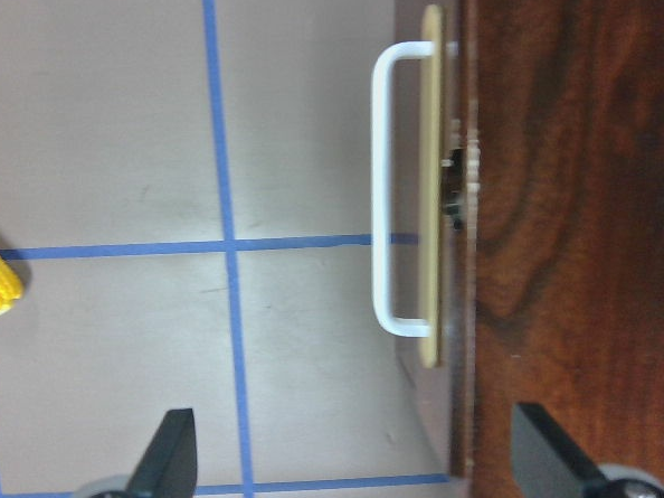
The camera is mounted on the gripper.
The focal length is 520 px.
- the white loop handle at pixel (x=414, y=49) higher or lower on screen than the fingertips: higher
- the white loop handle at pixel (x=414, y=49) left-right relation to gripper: right
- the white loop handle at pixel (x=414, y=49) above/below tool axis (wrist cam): up: 0.15 meters
